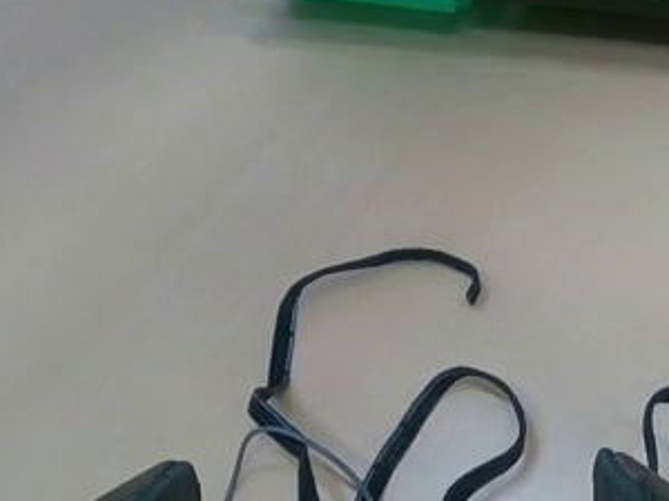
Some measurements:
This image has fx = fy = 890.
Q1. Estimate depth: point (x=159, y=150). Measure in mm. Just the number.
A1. 406

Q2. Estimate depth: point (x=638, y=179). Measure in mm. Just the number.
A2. 297

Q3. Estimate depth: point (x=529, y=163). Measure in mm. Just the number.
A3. 320

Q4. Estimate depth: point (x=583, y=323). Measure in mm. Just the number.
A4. 272

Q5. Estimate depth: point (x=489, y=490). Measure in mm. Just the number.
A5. 252

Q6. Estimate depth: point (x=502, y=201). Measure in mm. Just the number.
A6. 315

